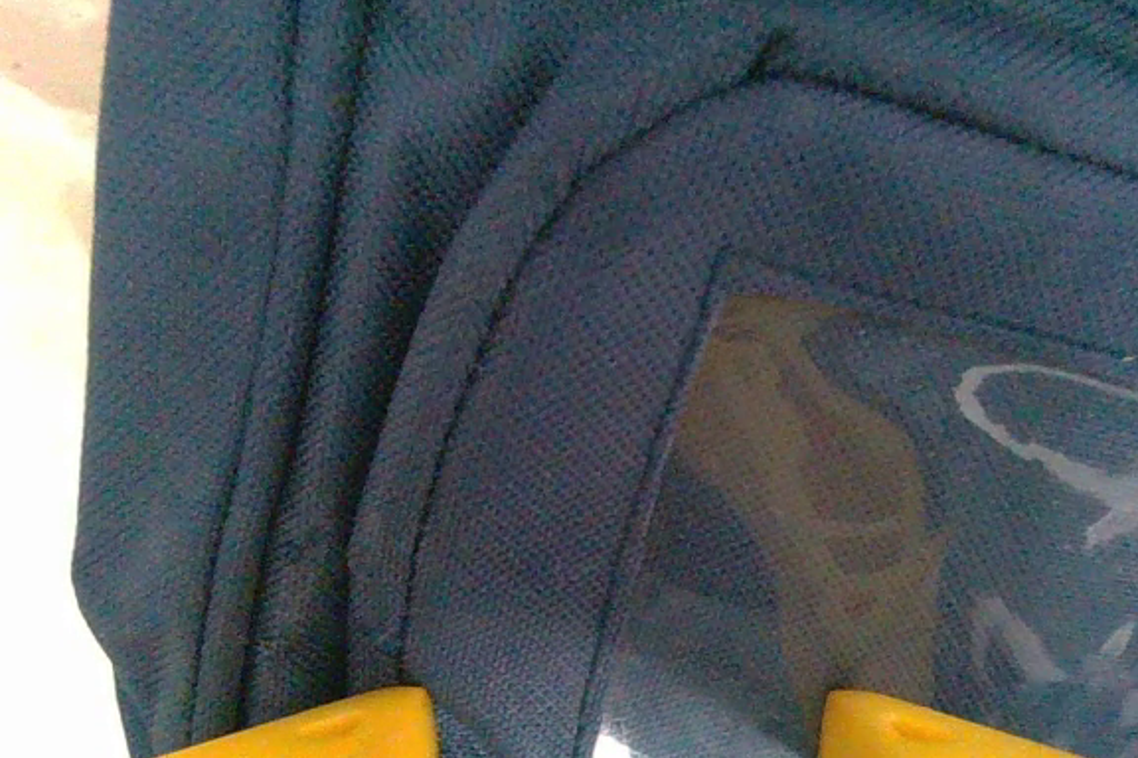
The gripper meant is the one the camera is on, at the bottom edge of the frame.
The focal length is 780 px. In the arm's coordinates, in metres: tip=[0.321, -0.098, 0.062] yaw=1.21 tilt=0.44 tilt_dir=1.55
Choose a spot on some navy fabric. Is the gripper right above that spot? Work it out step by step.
Navy fabric: pixel (427, 220)
Going straight down, the gripper lands at: (625, 728)
Offset right in the picture ≈ -0.018 m
Offset up in the picture ≈ 0.058 m
Picture right, in the arm's axes = (cos(yaw), sin(yaw)) = (cos(1.21), sin(1.21)) = (0.353, 0.936)
Picture up, in the arm's axes = (-sin(yaw), cos(yaw)) = (-0.936, 0.353)
Move = offset right · picture right + offset up · picture up = -0.018 · (0.353, 0.936) + 0.058 · (-0.936, 0.353) = (-0.061, 0.004) m
Target = tip + move = (0.321, -0.098) + (-0.061, 0.004) = (0.260, -0.094) m
Distance to move = √((-0.061)² + 0.004²) = 0.061 m
Lined up (within 0.02 m)? 0.061 ≥ 0.02, so no
